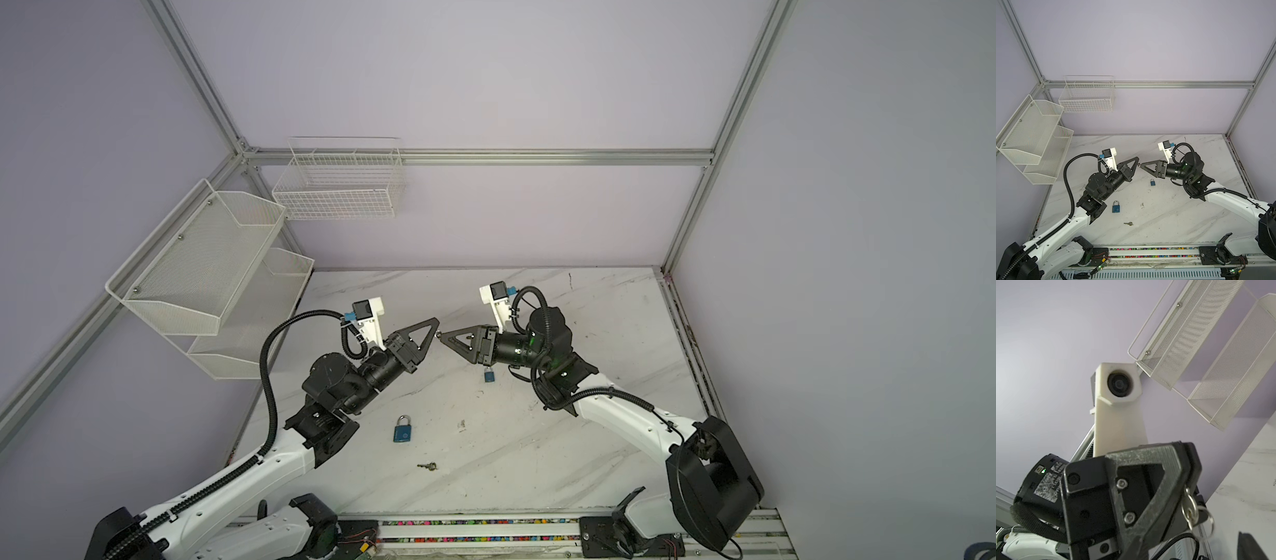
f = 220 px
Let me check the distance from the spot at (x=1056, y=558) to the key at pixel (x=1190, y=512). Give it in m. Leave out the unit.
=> 0.366
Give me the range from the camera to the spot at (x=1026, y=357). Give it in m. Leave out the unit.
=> 0.632
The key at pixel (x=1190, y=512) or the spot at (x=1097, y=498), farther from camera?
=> spot at (x=1097, y=498)
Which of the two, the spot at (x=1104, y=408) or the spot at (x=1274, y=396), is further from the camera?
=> spot at (x=1274, y=396)
